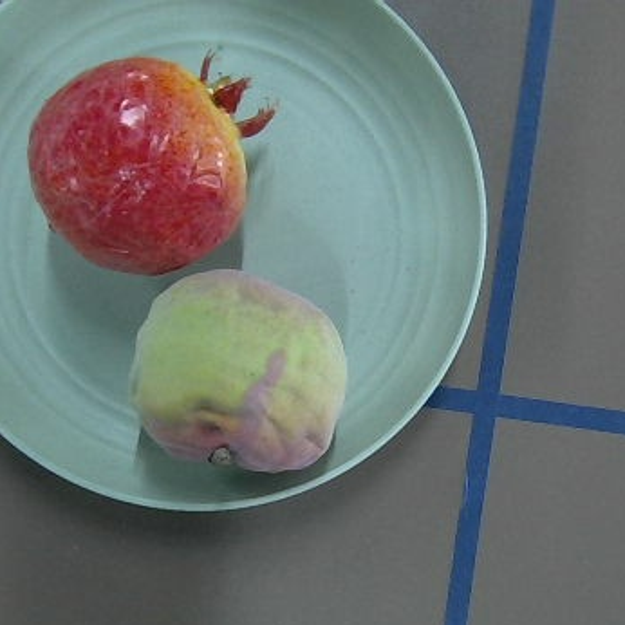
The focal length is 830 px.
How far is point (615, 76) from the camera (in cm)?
36.5
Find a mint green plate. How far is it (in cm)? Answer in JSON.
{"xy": [367, 190], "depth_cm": 35.2}
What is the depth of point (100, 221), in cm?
28.9
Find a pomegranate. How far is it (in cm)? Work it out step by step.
Position in the image: (134, 145)
Endpoints: (35, 121), (245, 188)
Apparent span = sqrt((245 - 35)^2 + (188 - 121)^2) = 220 px
Actual span ≈ 7.5 cm
Distance = focal length * actual span / apparent span = 830 * 7.5 / 220 = 28.3 cm
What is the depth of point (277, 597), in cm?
35.6
